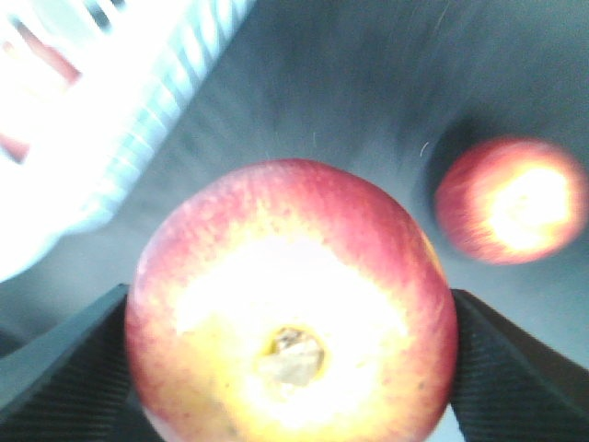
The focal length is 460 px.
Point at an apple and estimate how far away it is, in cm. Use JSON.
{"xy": [291, 315], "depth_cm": 8.8}
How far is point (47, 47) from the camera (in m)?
0.27
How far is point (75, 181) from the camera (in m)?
0.19
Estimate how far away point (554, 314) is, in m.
0.35
